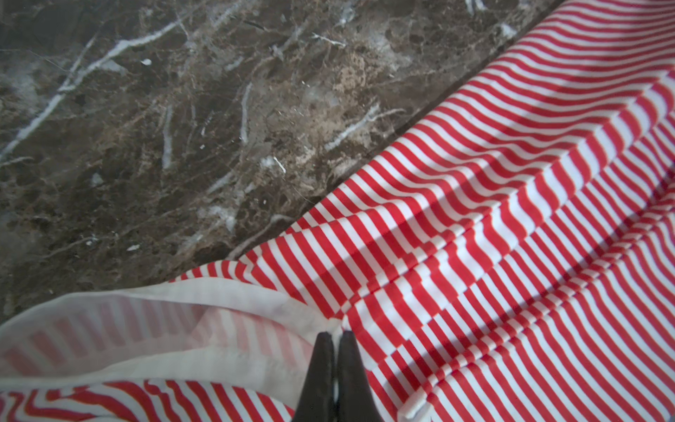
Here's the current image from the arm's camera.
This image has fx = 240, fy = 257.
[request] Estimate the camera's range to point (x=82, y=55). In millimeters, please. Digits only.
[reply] 166
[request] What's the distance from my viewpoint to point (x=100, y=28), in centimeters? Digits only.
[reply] 17.0
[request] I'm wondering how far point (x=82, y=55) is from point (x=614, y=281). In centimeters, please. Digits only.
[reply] 36.8
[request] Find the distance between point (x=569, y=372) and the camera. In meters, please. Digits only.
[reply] 0.132
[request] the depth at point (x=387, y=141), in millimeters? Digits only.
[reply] 161
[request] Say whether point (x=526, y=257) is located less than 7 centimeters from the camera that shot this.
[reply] No
